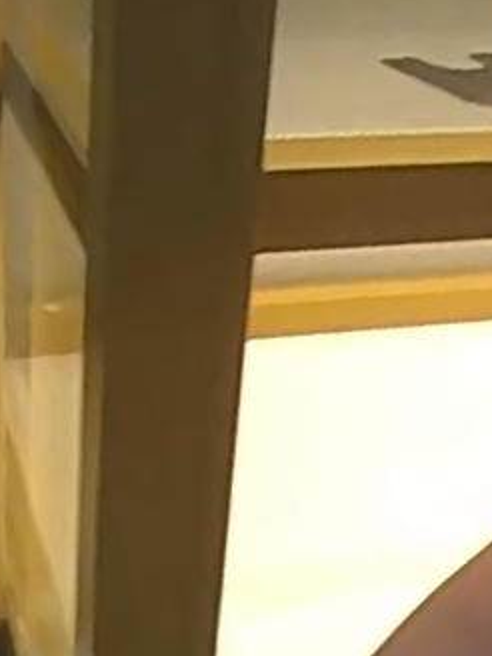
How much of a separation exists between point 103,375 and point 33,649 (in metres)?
0.274

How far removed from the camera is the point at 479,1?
2.894 ft

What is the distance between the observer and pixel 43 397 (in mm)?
875

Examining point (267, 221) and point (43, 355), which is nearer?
point (267, 221)

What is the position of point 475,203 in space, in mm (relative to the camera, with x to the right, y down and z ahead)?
(77, -42, 419)

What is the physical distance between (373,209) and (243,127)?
6.6 cm

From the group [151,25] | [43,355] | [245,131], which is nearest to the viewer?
[151,25]

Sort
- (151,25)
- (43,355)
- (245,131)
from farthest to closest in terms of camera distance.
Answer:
(43,355)
(245,131)
(151,25)

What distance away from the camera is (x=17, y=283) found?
866mm

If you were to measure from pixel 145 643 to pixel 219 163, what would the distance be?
175mm

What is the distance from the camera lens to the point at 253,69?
0.345 meters

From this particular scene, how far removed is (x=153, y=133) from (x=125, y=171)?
1.4 centimetres

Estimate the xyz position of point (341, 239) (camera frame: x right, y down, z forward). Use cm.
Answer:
(3.1, -2.9, 40.6)

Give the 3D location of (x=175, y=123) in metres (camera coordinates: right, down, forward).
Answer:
(-0.020, -0.058, 0.346)

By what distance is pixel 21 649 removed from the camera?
2.002 ft

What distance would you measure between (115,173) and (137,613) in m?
0.163

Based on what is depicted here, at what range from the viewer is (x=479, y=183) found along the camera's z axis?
41.7cm

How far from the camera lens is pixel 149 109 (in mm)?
337

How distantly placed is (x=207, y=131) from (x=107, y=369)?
8.3 cm

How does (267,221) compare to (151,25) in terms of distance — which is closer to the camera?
(151,25)

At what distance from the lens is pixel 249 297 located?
0.403 meters

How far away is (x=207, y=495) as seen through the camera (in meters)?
0.428
